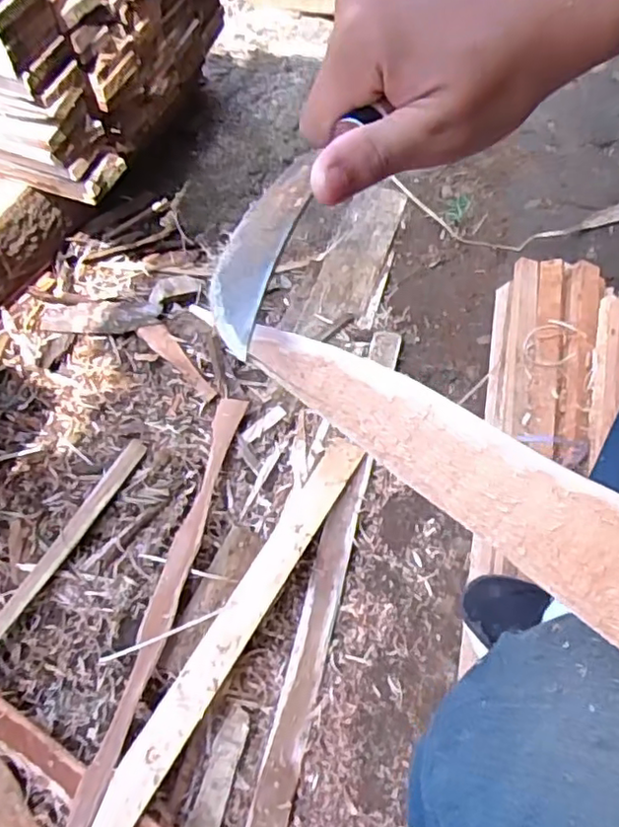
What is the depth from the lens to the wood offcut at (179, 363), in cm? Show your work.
Edges: (146, 325), (214, 397)
True span parallel to the image plane ≈ 17.1 cm
Apparent span = sqrt((214 - 146)^2 + (397 - 325)^2) = 99 px
Focal length ≈ 630 px
Distance from the camera = focal length * true span / apparent span = 630 * 17.1 / 99 = 108.8 cm
